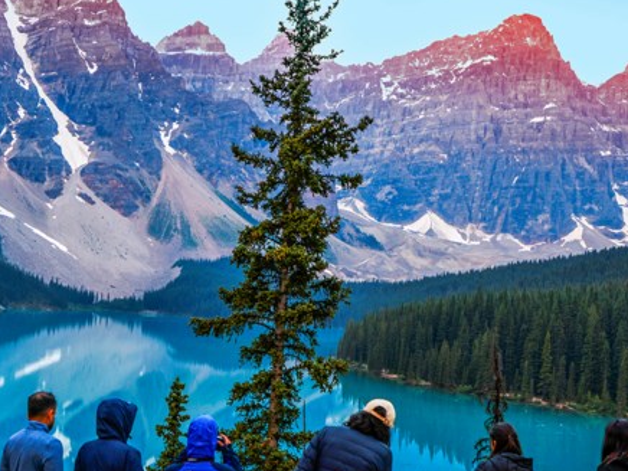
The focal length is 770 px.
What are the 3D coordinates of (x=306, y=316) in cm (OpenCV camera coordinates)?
(-21, 171, 1634)

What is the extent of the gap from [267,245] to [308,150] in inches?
90.0

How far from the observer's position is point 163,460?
19.3 metres

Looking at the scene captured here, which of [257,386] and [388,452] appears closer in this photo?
[388,452]

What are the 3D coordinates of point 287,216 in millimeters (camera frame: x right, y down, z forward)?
(-618, -391, 16779)

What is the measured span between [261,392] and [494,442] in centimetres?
943

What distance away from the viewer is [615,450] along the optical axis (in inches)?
314

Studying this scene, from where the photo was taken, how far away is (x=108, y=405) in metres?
7.20

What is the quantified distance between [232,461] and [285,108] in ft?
40.9

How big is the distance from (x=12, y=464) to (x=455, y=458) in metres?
59.7

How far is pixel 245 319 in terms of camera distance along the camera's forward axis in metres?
17.0

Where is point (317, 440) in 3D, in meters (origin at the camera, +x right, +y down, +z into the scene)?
(0.02, 1.80, 6.77)

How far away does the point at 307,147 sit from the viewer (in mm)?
17154

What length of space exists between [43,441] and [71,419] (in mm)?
65021

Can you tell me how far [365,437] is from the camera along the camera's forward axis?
22.1ft

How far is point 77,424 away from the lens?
214 ft

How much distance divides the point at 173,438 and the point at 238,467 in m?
16.8

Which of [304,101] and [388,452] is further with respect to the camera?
[304,101]

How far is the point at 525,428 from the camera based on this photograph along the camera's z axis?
7970 centimetres

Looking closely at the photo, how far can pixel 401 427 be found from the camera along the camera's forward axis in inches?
2976
